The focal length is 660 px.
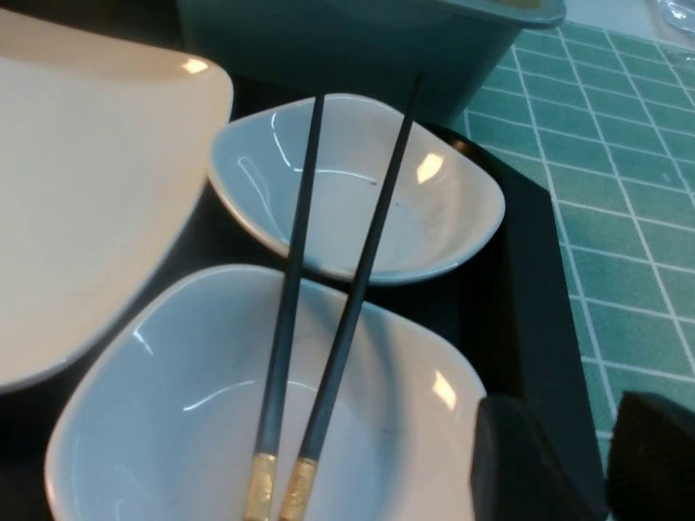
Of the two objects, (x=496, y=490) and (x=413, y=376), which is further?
(x=413, y=376)

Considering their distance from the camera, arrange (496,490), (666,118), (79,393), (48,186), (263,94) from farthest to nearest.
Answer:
(666,118), (263,94), (48,186), (79,393), (496,490)

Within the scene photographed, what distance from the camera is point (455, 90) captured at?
0.380 metres

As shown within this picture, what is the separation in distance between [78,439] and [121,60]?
0.247m

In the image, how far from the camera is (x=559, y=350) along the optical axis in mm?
253

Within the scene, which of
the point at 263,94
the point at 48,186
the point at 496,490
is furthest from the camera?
the point at 263,94

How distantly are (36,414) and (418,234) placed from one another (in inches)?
7.37

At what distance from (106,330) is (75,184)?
10.3cm

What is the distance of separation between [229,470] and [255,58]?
25.2 cm

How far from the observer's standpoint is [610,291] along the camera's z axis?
0.334 m

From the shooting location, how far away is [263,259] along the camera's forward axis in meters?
0.286

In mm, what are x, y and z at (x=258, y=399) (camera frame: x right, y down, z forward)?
(-32, 50, 233)

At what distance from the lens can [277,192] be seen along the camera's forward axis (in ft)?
1.049

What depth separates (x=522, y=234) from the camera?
0.996 feet

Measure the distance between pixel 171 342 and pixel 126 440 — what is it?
1.40 inches

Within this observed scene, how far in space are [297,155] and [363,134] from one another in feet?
0.125

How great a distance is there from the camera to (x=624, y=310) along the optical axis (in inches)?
12.84

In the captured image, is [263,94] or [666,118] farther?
[666,118]

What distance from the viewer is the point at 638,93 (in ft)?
1.687

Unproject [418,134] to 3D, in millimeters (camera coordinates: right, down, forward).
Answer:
(37, -65, 341)

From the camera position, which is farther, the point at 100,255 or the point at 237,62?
the point at 237,62

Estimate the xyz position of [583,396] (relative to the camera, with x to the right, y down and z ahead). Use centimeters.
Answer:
(8.5, 4.9, 23.8)

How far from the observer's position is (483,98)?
456 mm
